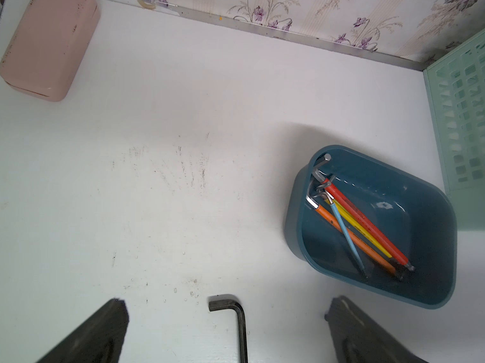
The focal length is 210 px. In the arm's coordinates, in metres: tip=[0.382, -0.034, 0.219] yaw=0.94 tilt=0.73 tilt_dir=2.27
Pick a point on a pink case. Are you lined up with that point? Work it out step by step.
Pink case: at (49, 47)
Spot straight below the gripper: (198, 262)
Error right in the picture ≈ -0.204 m
Error up in the picture ≈ 0.261 m
Picture right, in the arm's axes = (cos(yaw), sin(yaw)) = (cos(0.94), sin(0.94)) = (0.590, 0.808)
Picture up, in the arm's axes = (-sin(yaw), cos(yaw)) = (-0.808, 0.590)
Move = error right × picture right + error up × picture up = -0.204 × (0.590, 0.808) + 0.261 × (-0.808, 0.590) = (-0.331, -0.011) m
Goal = tip + move = (0.382, -0.034) + (-0.331, -0.011) = (0.051, -0.045) m
Distance to move = √((-0.331)² + (-0.011)²) = 0.331 m
Lined up (within 0.02 m)? 0.331 ≥ 0.02, so no
